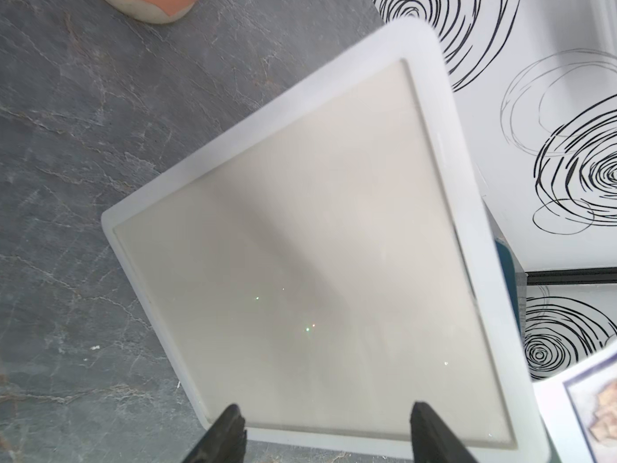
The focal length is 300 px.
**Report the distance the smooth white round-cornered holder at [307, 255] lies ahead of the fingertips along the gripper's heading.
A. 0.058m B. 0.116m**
A

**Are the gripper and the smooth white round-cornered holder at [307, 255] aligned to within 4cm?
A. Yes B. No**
A

